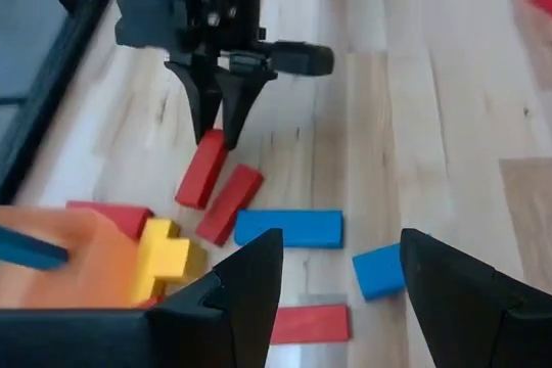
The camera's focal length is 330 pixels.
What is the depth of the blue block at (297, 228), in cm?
28.3
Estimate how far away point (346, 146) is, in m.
0.318
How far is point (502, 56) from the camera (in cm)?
33.7
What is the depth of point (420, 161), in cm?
29.9
